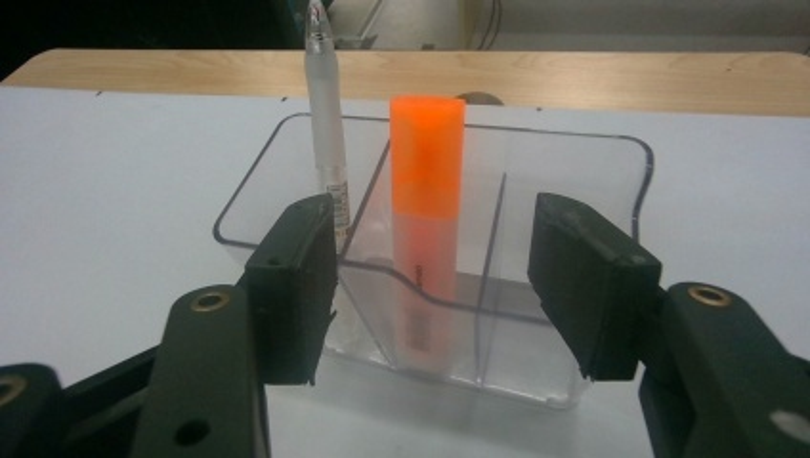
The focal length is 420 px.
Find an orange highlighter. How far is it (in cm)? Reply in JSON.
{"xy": [426, 117], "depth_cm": 12.9}
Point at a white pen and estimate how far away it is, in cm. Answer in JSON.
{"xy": [321, 60], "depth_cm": 13.7}
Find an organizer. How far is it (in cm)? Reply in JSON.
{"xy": [501, 355], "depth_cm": 14.6}
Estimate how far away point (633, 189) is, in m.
0.13
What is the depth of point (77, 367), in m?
0.22
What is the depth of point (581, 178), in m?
0.14
